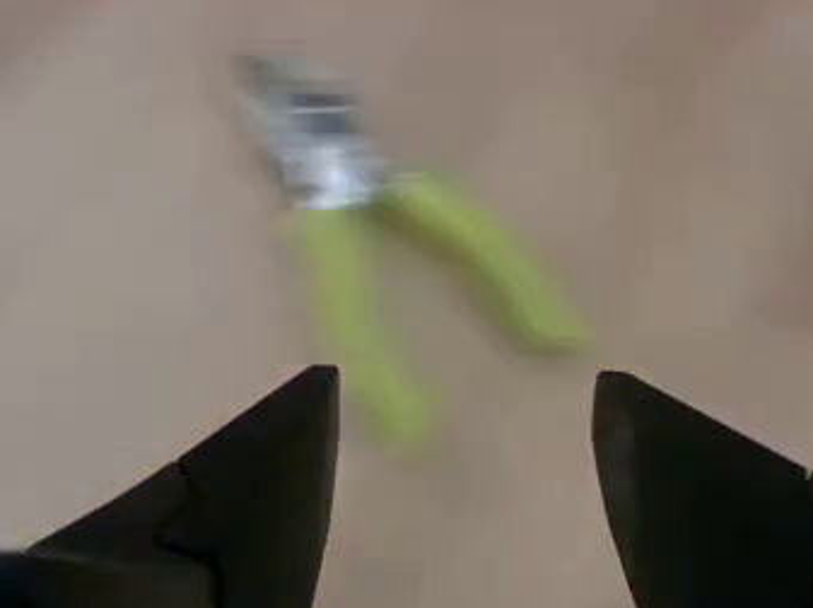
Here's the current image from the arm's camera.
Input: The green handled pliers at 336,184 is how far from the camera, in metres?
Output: 0.251
